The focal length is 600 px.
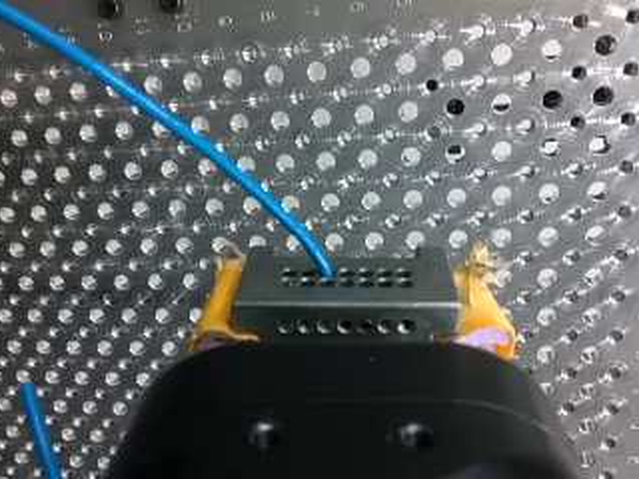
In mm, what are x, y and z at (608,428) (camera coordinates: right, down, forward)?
(145, 95, 296)

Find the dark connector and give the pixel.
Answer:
[362,304]

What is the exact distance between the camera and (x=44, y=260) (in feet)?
1.116

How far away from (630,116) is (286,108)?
0.150 meters

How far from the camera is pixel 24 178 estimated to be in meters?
0.327

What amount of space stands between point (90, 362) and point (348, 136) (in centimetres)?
20.6

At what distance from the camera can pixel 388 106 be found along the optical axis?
27.0cm

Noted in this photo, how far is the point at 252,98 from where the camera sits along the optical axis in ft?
0.930

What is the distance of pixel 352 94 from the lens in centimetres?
27.2

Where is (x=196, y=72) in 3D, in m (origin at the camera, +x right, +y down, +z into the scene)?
(-0.058, -0.078, 0.286)

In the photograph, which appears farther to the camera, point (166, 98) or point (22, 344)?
point (22, 344)

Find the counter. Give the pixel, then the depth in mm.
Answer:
(612, 300), 275 mm

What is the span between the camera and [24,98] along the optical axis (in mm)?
310

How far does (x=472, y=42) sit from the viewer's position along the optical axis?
0.254m

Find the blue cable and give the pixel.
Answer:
(218, 156)

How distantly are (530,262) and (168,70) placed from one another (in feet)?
0.635

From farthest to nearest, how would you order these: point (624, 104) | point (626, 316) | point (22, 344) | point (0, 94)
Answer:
point (22, 344) > point (0, 94) > point (626, 316) > point (624, 104)

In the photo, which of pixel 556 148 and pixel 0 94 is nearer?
pixel 556 148

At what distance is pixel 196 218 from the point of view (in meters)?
0.311

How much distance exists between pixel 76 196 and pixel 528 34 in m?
0.236
